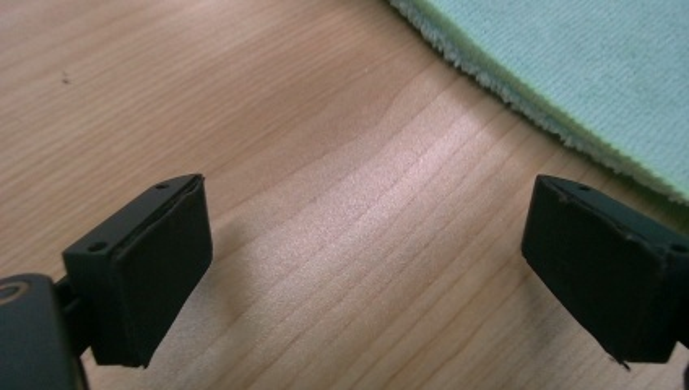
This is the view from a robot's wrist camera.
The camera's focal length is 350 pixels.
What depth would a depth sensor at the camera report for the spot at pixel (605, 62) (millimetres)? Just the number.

132

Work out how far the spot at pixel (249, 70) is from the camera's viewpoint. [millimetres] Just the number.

132

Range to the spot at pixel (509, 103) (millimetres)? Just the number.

125

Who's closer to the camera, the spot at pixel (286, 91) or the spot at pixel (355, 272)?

spot at pixel (355, 272)

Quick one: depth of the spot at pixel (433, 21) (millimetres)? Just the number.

134

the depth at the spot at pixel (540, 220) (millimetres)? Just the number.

87

